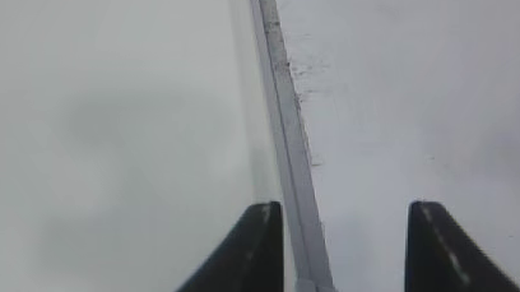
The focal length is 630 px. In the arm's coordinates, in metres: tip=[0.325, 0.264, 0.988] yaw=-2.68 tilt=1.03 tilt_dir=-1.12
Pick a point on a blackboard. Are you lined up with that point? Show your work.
Blackboard: pixel (435, 78)
Spot straight below the gripper: below the picture
Gap right in the picture: about 0.064 m
Gap up in the picture: about 0.194 m
Picture right, in the arm's axes = (cos(yaw), sin(yaw)) = (cos(-2.68), sin(-2.68)) = (-0.895, -0.445)
Picture up, in the arm's axes = (-sin(yaw), cos(yaw)) = (0.445, -0.895)
Move = gap right * picture right + gap up * picture up = 0.064 * (-0.895, -0.445) + 0.194 * (0.445, -0.895) = (0.029, -0.202) m
New position = tip + move = (0.325, 0.264) + (0.029, -0.202) = (0.354, 0.062) m
Distance to move = sqrt(0.029^2 + (-0.202)^2) = 0.204 m
Lined up (within 0.02 m)? 0.204 >= 0.02, so no
